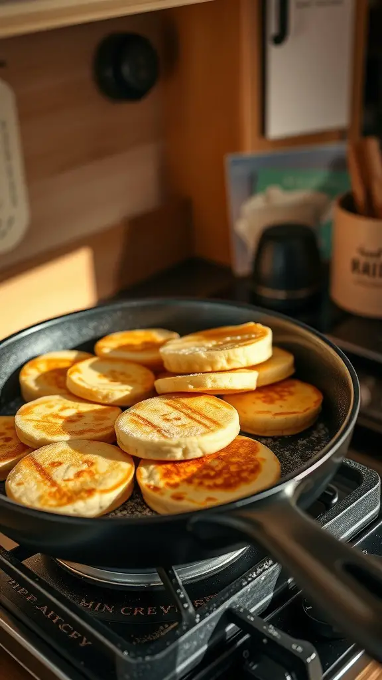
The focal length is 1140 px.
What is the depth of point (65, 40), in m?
1.099
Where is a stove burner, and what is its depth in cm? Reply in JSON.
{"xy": [152, 574], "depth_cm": 81.9}
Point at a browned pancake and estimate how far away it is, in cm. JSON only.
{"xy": [209, 477], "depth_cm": 79.9}
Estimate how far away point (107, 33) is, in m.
1.135
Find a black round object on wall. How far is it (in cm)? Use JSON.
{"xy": [126, 66], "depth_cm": 112.8}
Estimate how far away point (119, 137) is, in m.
1.197
